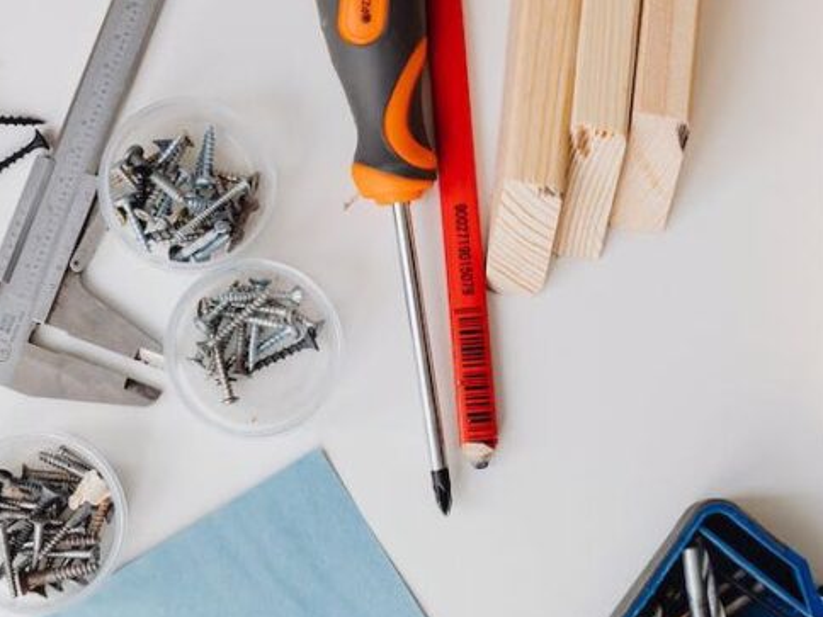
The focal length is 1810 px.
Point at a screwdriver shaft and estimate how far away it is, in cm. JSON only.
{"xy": [422, 350], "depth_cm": 61.1}
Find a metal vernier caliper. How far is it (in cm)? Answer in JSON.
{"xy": [63, 182], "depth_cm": 62.8}
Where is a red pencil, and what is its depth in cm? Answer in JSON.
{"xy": [454, 116], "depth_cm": 61.5}
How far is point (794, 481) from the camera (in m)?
0.61
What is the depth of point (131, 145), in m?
0.63
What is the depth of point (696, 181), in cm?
61.2
